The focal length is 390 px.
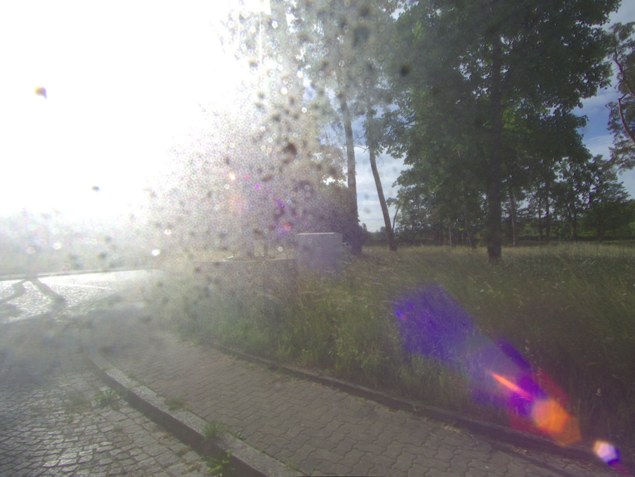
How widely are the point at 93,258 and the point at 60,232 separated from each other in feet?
107

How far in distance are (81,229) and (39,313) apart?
153 feet

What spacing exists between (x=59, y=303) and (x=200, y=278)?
21.9ft

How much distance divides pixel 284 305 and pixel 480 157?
13329 millimetres

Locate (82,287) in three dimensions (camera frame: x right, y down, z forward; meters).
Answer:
(-8.71, 1.77, 14.90)

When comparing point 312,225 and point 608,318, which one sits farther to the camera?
point 312,225

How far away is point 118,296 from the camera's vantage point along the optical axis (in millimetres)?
11825

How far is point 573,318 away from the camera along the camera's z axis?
3820mm

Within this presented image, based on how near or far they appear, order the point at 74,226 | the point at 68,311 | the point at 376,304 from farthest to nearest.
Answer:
the point at 74,226 > the point at 68,311 > the point at 376,304

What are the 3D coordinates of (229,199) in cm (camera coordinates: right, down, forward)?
(-1221, -518, 5518)

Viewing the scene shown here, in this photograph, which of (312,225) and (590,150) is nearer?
(312,225)

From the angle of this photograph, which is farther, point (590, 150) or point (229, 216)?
point (229, 216)

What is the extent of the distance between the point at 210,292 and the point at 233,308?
886 mm

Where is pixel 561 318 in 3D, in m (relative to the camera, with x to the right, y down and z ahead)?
(2.64, 0.83, 4.09)

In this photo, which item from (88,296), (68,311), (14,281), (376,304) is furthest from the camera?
(14,281)

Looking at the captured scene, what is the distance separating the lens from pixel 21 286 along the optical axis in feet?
49.7

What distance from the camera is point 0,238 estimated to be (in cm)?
6054

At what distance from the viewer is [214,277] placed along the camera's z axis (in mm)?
6879

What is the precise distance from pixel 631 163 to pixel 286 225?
4411 cm

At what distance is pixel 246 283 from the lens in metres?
6.50

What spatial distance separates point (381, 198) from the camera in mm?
32299

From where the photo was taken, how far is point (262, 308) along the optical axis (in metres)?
5.81

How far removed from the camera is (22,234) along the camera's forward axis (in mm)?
57264
